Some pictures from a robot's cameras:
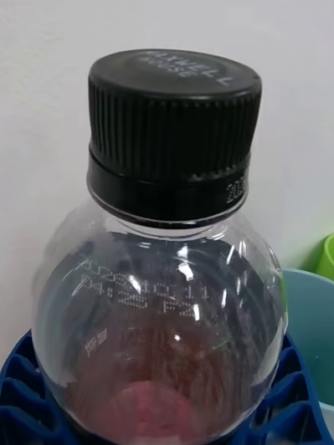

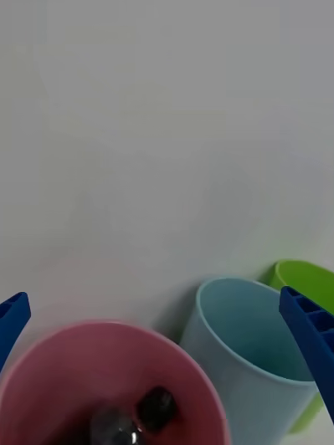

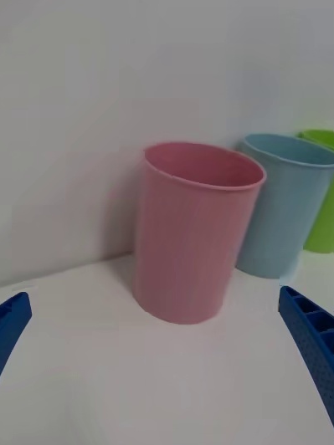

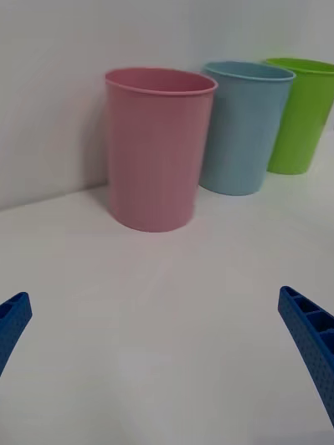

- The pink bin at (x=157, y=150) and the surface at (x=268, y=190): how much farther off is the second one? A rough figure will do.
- approximately 0.23 m
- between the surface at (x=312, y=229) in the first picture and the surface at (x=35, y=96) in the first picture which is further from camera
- the surface at (x=312, y=229) in the first picture
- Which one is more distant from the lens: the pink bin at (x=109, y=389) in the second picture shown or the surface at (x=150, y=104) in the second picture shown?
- the pink bin at (x=109, y=389) in the second picture shown
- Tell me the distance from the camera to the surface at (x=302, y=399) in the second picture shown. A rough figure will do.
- approximately 0.33 m
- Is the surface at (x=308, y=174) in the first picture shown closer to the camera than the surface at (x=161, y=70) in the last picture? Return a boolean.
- true
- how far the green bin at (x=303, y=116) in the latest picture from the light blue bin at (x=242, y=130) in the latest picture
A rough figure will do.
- approximately 0.18 m
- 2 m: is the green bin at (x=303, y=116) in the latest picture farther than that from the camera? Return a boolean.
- false
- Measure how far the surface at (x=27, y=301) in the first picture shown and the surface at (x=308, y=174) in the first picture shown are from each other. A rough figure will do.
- approximately 0.29 m
